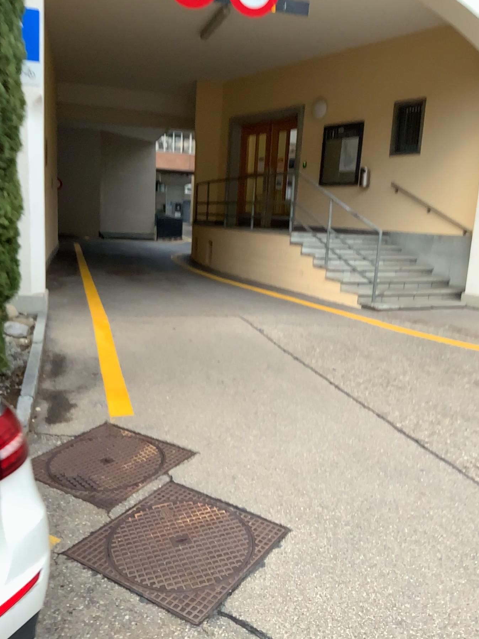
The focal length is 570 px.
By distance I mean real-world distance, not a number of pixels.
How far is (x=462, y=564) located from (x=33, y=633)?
66.0 inches

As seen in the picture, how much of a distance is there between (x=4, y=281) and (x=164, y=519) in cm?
167

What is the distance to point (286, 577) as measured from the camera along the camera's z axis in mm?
2229

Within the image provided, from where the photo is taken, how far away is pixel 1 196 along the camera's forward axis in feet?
10.3

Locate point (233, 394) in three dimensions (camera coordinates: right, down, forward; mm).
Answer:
(-44, 540, 4124)

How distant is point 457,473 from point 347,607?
4.43 feet

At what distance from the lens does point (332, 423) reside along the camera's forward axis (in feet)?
12.3

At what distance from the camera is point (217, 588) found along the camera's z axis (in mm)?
2136

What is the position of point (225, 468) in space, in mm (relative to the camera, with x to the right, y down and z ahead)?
(-76, 804, 3067)

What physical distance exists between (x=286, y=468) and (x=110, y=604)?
4.21ft

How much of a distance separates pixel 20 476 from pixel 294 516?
156 cm

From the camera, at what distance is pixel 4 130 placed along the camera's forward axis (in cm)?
301

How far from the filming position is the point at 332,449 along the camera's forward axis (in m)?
3.35

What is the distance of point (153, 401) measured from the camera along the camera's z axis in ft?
12.8

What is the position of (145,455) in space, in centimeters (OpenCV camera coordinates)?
(-52, 75, 315)

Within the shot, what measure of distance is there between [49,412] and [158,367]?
43.9 inches

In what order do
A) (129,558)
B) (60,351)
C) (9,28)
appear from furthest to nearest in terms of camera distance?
(60,351) > (9,28) > (129,558)

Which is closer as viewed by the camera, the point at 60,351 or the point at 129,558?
the point at 129,558

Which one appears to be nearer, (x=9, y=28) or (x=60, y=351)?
(x=9, y=28)

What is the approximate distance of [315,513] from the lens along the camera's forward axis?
2.67m

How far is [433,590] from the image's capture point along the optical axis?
2191 mm

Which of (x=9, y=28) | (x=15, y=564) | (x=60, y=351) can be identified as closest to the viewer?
(x=15, y=564)
